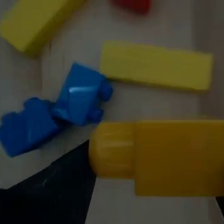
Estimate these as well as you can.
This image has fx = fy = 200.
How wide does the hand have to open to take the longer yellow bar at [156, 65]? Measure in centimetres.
2.6 centimetres wide.
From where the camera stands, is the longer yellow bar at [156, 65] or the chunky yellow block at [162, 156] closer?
The chunky yellow block, I think.
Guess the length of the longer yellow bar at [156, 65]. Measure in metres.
My estimate is 0.073 metres.
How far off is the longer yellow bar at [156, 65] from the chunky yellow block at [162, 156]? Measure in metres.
I get 0.072 metres.
